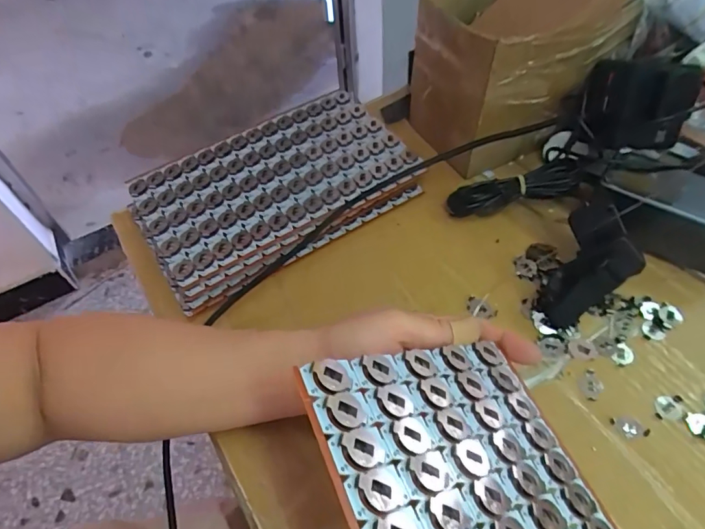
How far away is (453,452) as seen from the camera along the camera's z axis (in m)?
0.23

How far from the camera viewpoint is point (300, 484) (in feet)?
1.03

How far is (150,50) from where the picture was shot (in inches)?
83.66

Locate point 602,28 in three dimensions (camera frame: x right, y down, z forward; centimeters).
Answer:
(19.2, -18.1, 37.3)

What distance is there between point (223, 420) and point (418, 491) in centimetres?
15.6

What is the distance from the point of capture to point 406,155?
45.4cm

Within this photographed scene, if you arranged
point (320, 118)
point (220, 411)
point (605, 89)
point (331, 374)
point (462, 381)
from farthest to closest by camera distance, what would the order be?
point (320, 118) > point (605, 89) > point (220, 411) > point (462, 381) > point (331, 374)

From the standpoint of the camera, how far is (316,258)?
16.96 inches

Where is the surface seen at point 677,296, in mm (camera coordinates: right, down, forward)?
(258, 26, 383)

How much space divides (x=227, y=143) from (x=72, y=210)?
1427 millimetres

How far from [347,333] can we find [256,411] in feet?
0.26

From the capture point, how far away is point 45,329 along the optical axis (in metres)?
0.33

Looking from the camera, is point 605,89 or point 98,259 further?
point 98,259

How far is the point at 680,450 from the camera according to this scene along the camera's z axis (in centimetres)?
31.7

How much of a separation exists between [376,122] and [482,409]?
1.052ft

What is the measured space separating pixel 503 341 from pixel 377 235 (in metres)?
0.17

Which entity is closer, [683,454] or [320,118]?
[683,454]

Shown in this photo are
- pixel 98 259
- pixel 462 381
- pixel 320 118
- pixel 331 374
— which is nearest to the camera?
pixel 331 374

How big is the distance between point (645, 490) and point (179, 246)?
38.5cm

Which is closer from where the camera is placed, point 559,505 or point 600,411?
point 559,505

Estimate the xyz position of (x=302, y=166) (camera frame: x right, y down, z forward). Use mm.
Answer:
(-48, -93, 454)

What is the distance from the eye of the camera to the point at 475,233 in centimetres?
43.3

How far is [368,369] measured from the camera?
238 mm
